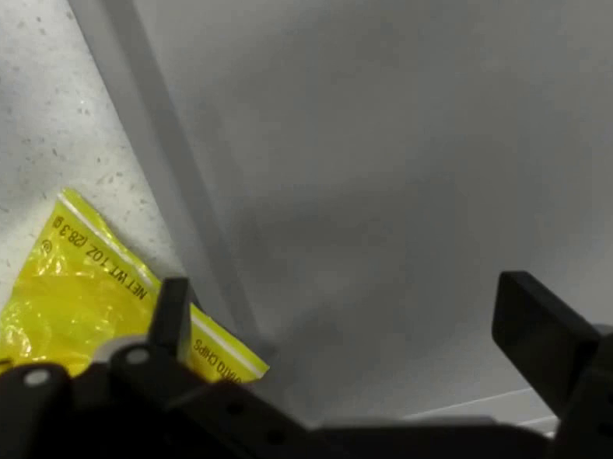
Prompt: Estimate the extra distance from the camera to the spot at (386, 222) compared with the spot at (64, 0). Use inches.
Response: 2.3 in

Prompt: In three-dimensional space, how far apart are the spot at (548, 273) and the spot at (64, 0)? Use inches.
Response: 10.1 in

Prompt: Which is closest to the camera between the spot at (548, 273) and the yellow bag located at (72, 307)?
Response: the yellow bag located at (72, 307)

